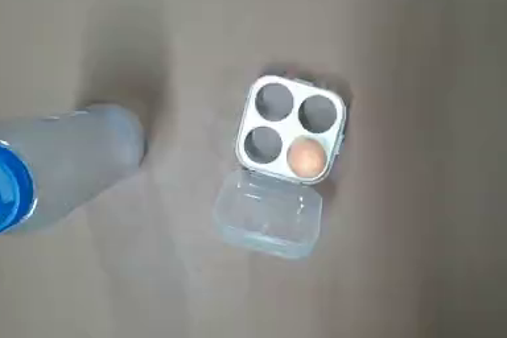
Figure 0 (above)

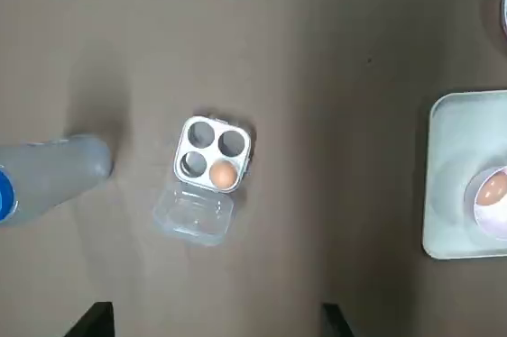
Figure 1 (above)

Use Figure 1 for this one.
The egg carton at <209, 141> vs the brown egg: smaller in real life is the brown egg.
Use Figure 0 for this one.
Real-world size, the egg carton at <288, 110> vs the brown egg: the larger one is the egg carton.
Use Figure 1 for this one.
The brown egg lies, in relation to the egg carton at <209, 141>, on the right side of it in the image.
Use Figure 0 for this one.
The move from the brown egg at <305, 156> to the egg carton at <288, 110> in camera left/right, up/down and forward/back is 1.8 centimetres left, 5.1 centimetres up and 2.2 centimetres forward.
